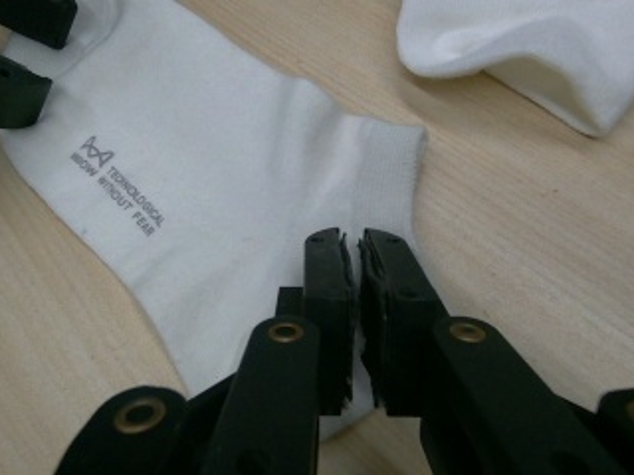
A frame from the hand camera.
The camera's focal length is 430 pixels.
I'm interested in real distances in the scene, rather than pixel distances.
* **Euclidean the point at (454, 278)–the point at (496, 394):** 2.4in
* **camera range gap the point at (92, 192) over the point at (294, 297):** 2.0in
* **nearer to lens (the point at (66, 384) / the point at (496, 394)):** the point at (496, 394)
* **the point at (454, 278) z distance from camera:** 4.4in
